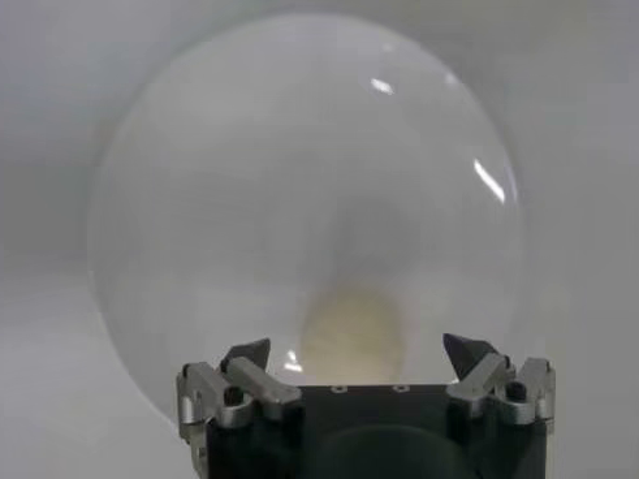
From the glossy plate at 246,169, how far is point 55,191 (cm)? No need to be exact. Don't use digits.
twelve centimetres
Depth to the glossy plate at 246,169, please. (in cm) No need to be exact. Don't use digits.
thirty centimetres
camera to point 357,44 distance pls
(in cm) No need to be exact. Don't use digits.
thirty centimetres
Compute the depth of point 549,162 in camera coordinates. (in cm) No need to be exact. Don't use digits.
thirty-seven centimetres
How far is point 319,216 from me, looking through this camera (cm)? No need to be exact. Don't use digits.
thirty-two centimetres
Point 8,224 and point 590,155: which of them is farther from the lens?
point 590,155
